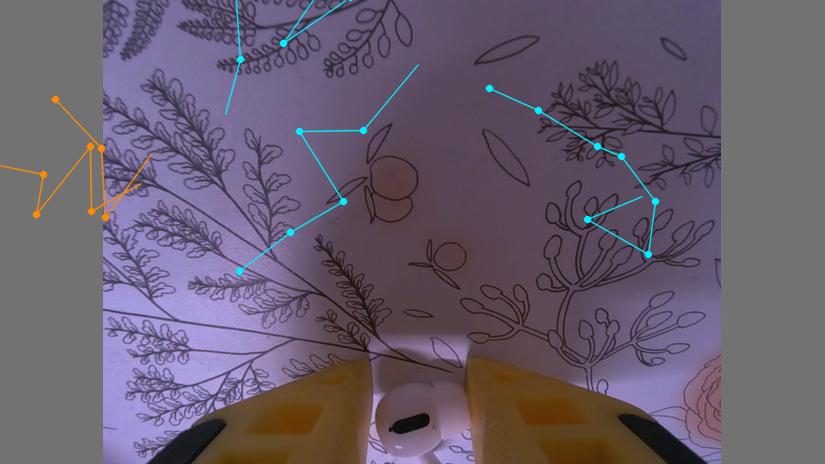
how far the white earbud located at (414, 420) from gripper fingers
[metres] 0.011m
